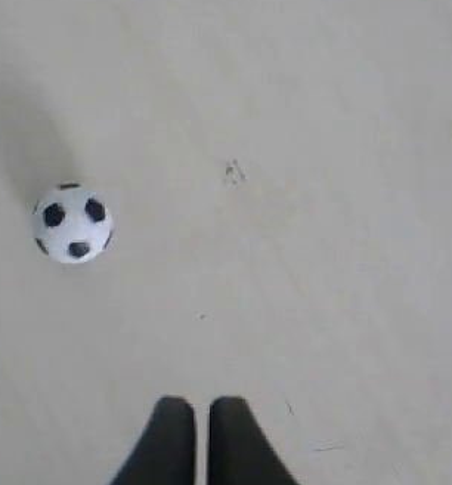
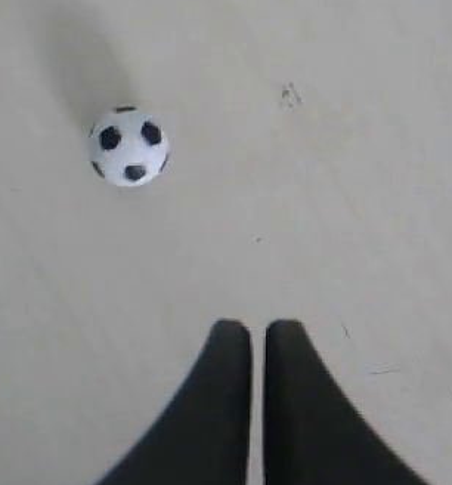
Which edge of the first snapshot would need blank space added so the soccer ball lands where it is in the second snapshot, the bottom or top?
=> bottom
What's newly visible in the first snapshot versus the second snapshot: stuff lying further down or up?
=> up
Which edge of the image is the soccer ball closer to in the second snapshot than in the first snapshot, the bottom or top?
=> top
